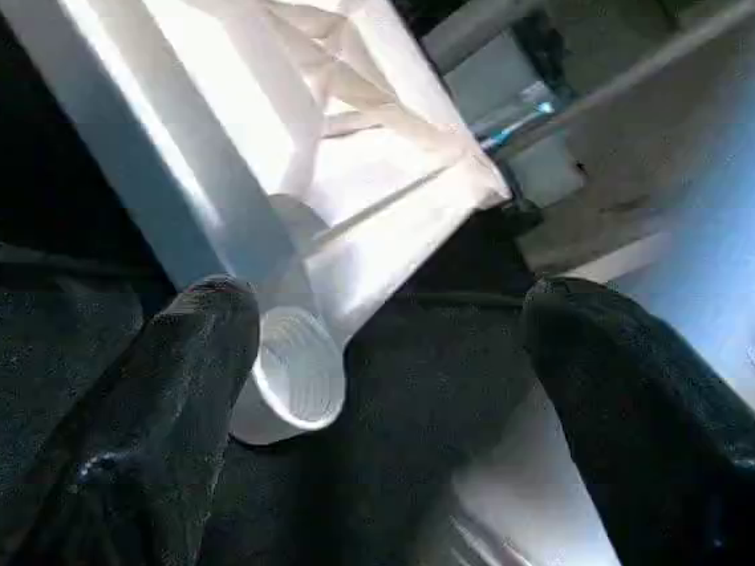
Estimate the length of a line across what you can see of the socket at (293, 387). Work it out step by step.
Real span: about 5.8 cm
Opposite edges: (277, 440), (316, 319)
Apparent span = sqrt((316 - 277)^2 + (440 - 319)^2) = 127 px
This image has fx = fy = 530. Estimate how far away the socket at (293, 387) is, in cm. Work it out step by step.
Depth = focal length * real span / apparent span = 530 * 5.8 / 127 = 24.2 cm
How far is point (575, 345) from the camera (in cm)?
8.2
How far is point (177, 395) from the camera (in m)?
0.068
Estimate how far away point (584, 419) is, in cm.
8.1
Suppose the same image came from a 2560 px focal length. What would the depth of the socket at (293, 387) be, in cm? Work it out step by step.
Depth = focal length * real span / apparent span = 2560 * 5.8 / 127 = 116.9 cm
